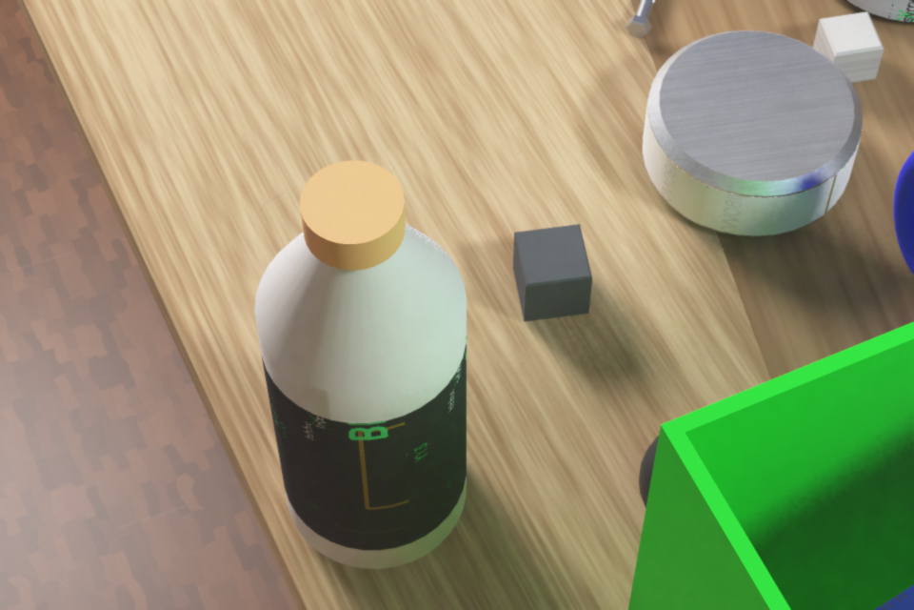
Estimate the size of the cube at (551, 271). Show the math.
Physical size ≈ 3.5 cm
Edge pixels: (546, 228), (558, 316)
Size in the image = √((558 - 546)² + (316 - 228)²) = 89 px
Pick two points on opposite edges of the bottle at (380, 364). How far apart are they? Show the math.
Physical size ≈ 6.4 cm
Edge pixels: (263, 364), (466, 364)
Size in the image = 466 - 263 = 203 px
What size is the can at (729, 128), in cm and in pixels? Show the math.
Physical size ≈ 8.3 cm
Edge pixels: (646, 112), (855, 154)
Size in the image = √((855 - 646)² + (154 - 112)²) = 213 px
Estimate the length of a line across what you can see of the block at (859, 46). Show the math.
Physical size ≈ 2.4 cm
Edge pixels: (822, 53), (881, 43)
Size in the image = √((881 - 822)² + (53 - 43)²) = 60 px
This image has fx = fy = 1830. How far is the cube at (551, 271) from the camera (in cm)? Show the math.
Distance = focal length · physical size / size in the image = 1830 · 3.5 / 89 = 72.0 cm
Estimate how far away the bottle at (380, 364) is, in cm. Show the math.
Distance = focal length · physical size / size in the image = 1830 · 6.4 / 203 = 57.7 cm
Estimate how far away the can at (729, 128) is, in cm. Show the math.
Distance = focal length · physical size / size in the image = 1830 · 8.3 / 213 = 71.3 cm
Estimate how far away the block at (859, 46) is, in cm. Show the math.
Distance = focal length · physical size / size in the image = 1830 · 2.4 / 60 = 73.2 cm
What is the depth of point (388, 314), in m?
0.542
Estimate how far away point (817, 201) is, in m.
0.718
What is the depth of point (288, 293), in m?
0.550
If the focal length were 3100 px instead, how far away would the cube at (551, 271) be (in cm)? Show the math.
Distance = focal length · physical size / size in the image = 3100 · 3.5 / 89 = 121.9 cm
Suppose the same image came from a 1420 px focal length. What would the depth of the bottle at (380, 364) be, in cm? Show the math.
Distance = focal length · physical size / size in the image = 1420 · 6.4 / 203 = 44.8 cm
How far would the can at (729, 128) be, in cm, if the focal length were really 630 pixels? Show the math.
Distance = focal length · physical size / size in the image = 630 · 8.3 / 213 = 24.5 cm
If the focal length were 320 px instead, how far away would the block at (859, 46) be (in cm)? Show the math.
Distance = focal length · physical size / size in the image = 320 · 2.4 / 60 = 12.8 cm
